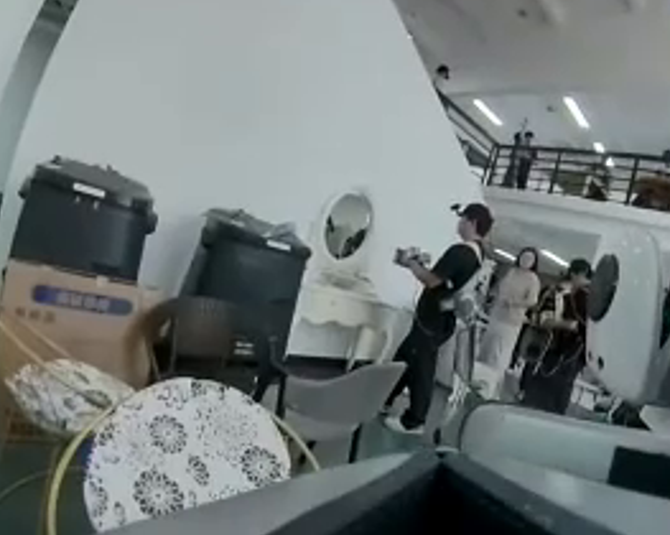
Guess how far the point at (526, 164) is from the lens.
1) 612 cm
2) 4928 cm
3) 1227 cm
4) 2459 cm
1
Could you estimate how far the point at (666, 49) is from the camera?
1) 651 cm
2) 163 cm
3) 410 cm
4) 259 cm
3
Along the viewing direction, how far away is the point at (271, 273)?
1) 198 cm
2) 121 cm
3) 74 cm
1
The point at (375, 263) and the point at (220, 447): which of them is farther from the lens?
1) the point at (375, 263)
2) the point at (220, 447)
1
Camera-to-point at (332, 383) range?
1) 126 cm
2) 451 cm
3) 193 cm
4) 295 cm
1
